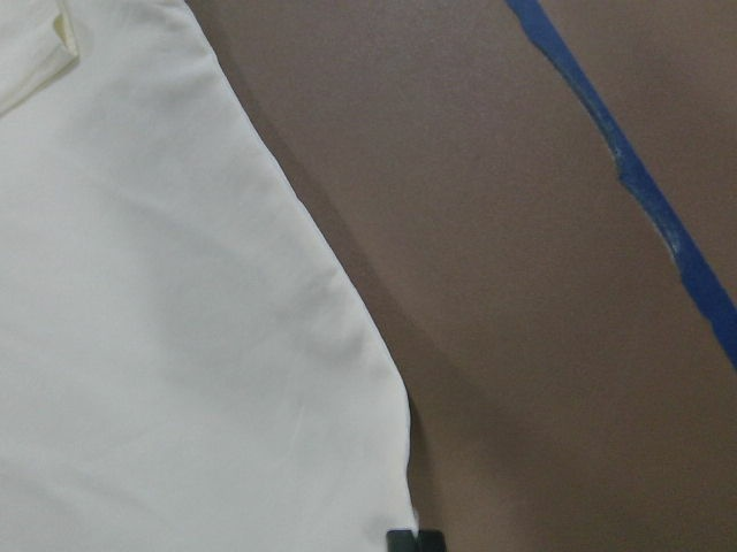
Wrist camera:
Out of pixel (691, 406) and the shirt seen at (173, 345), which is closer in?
pixel (691, 406)
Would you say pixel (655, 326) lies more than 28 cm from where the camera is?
Nope
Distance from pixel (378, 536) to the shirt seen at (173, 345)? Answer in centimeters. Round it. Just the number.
12
